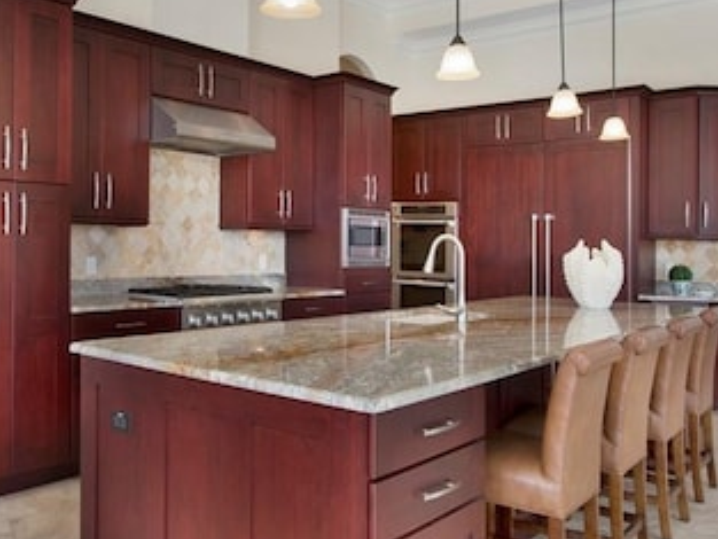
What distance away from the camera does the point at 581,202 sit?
6440mm

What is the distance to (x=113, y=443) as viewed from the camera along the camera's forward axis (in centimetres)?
236

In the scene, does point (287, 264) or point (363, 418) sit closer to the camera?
point (363, 418)

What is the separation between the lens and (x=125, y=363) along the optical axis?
7.53 ft

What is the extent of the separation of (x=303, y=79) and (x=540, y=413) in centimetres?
340

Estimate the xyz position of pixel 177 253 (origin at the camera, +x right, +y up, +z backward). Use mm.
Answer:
(-1246, 112, -4967)

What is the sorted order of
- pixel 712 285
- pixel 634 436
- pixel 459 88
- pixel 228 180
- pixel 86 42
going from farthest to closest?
pixel 459 88 > pixel 712 285 > pixel 228 180 > pixel 86 42 > pixel 634 436

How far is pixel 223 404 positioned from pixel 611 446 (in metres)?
1.50

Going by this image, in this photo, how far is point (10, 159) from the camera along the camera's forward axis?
3.46 m

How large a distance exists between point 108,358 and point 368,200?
12.6ft

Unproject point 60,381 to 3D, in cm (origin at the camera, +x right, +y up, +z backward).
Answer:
(-154, -58, -374)

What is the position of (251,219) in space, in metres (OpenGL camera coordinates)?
(-0.78, 0.37, -5.24)

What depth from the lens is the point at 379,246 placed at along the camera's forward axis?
240 inches

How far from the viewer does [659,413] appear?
3.31m

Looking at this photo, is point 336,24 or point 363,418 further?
point 336,24

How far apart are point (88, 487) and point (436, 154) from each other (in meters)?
5.35

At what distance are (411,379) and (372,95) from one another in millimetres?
4336

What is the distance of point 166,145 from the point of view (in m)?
4.68

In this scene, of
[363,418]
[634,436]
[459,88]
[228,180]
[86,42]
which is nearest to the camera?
[363,418]

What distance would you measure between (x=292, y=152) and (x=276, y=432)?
384 centimetres

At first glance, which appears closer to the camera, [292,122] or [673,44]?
[292,122]

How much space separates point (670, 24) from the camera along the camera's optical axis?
6565 millimetres

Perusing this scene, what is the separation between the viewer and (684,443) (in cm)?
387
